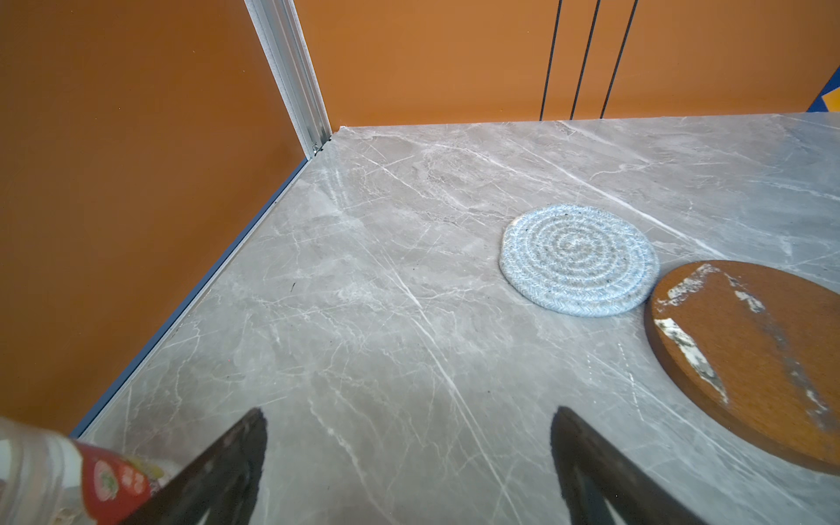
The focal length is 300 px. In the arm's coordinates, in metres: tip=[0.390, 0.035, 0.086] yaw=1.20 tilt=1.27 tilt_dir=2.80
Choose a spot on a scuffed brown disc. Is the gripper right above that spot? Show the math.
Scuffed brown disc: pixel (742, 325)
Where the gripper would land: (424, 483)
Offset right in the picture ≈ 0.181 m
Offset up in the picture ≈ 0.057 m
Picture right, in the arm's axes = (cos(yaw), sin(yaw)) = (cos(1.20), sin(1.20)) = (0.362, 0.932)
Picture up, in the arm's axes = (-sin(yaw), cos(yaw)) = (-0.932, 0.362)
Move = offset right × picture right + offset up × picture up = 0.181 × (0.362, 0.932) + 0.057 × (-0.932, 0.362) = (0.012, 0.189) m
New position = tip + move = (0.390, 0.035) + (0.012, 0.189) = (0.402, 0.224) m
Distance to move = √(0.012² + 0.189²) = 0.189 m
Lined up (within 0.02 m)? 0.189 ≥ 0.02, so no
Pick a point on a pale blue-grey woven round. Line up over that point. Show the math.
Pale blue-grey woven round: pixel (579, 259)
Where the gripper would land: (424, 483)
Offset right in the picture ≈ 0.120 m
Offset up in the picture ≈ 0.119 m
Picture right, in the arm's axes = (cos(yaw), sin(yaw)) = (cos(1.20), sin(1.20)) = (0.362, 0.932)
Picture up, in the arm's axes = (-sin(yaw), cos(yaw)) = (-0.932, 0.362)
Move = offset right × picture right + offset up × picture up = 0.120 × (0.362, 0.932) + 0.119 × (-0.932, 0.362) = (-0.067, 0.155) m
New position = tip + move = (0.390, 0.035) + (-0.067, 0.155) = (0.323, 0.190) m
Distance to move = √((-0.067)² + 0.155²) = 0.169 m
Lined up already (within 0.02 m)? 0.169 ≥ 0.02, so no
